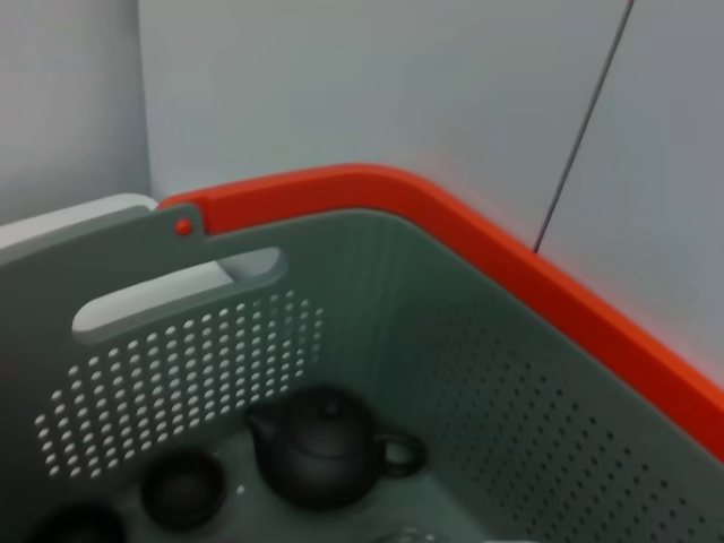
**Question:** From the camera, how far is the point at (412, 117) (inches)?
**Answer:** 15.0 inches

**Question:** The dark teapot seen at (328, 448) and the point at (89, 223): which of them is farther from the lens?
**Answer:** the dark teapot seen at (328, 448)

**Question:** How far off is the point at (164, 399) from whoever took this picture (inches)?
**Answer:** 15.9 inches

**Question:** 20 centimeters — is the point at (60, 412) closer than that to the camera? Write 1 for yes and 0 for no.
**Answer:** 0

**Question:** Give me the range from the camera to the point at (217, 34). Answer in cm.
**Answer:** 50.5 centimeters

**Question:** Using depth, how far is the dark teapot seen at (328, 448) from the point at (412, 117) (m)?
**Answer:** 0.207 meters

